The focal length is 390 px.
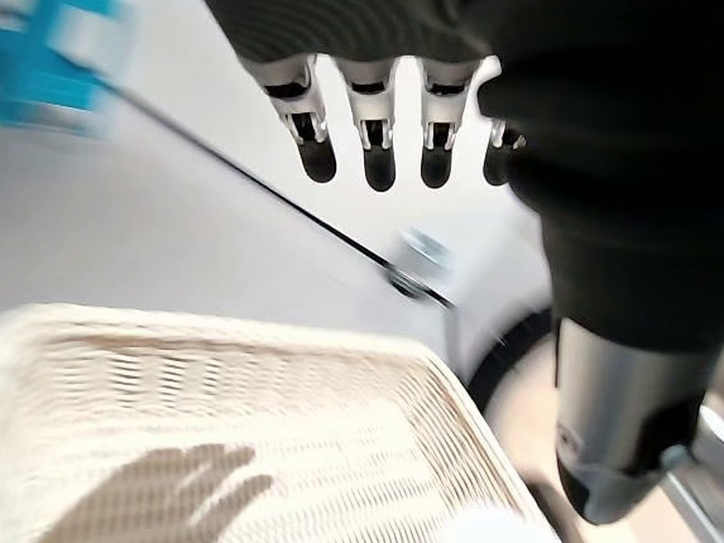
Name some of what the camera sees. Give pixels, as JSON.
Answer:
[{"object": "weave", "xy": [226, 429]}]

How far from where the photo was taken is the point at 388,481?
0.339 meters

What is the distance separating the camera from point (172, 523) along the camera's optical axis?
9.68 inches

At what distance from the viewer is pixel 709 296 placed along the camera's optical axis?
5.6 cm

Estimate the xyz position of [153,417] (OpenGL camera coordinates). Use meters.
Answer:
(-0.144, -0.102, -0.281)

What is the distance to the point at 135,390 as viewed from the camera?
27.4cm

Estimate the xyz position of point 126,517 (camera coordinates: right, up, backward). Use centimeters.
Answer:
(-13.9, -14.6, -23.7)

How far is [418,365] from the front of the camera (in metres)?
0.411

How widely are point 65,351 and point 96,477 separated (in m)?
0.078

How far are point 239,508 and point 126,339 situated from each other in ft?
0.447

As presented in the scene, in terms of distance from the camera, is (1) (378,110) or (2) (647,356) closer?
(2) (647,356)

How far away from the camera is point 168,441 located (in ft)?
0.901

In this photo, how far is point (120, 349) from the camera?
0.877 feet

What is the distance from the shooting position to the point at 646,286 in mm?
59

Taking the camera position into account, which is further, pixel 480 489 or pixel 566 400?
pixel 480 489

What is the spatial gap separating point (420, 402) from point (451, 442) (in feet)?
0.171

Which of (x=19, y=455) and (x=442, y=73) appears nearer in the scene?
(x=442, y=73)

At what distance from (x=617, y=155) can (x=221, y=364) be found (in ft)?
0.988
